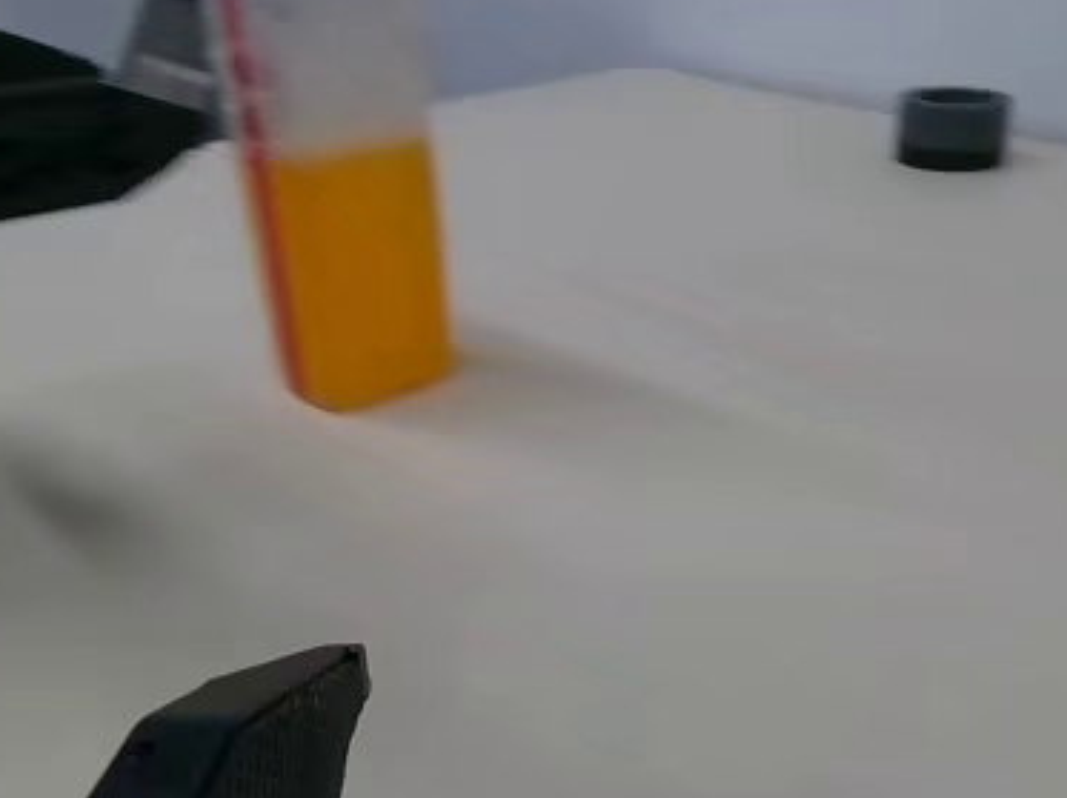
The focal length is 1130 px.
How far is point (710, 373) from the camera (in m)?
0.410
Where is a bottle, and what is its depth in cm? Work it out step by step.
Pixel: (318, 21)
Edge pixels: (242, 157), (428, 126)
Apparent size = √((428 − 242)² + (157 − 126)²) = 189 px
True size ≈ 6.2 cm
Distance = focal length × true size ÷ apparent size = 1130 × 6.2 ÷ 189 = 37.1 cm
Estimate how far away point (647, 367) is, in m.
0.417
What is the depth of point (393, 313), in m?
0.391
